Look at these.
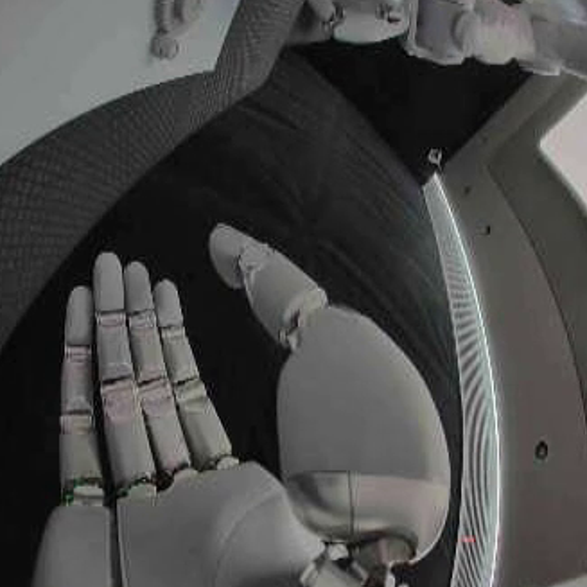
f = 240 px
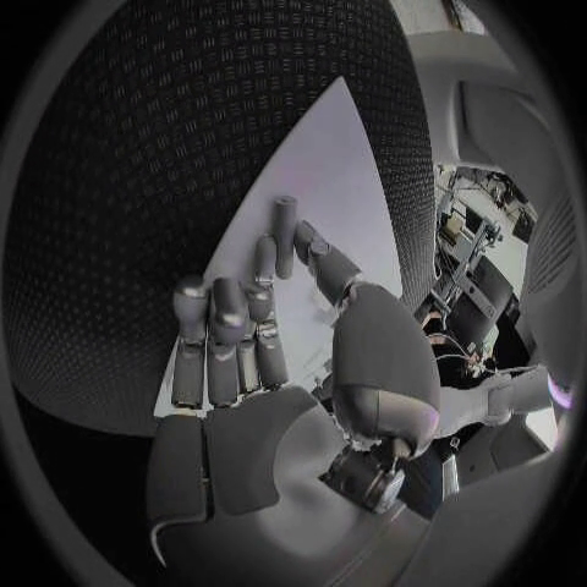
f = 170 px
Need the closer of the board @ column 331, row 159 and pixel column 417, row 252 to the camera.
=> The board @ column 331, row 159.
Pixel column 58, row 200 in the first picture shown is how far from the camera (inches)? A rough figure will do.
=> ~5 inches.
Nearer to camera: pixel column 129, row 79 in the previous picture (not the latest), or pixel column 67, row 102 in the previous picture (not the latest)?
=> Pixel column 67, row 102 in the previous picture (not the latest).
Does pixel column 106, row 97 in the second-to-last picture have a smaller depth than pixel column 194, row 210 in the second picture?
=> No.
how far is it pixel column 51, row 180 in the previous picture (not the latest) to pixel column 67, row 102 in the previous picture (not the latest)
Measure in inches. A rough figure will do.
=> ~2 inches.
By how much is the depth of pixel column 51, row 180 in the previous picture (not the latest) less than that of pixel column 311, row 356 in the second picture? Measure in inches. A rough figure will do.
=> 6 inches.
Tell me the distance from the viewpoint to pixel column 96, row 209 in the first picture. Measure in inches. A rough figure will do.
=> ~8 inches.
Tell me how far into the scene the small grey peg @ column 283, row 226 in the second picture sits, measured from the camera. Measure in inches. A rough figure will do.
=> ~4 inches.
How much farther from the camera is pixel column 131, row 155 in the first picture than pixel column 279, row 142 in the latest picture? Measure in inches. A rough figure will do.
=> 5 inches.
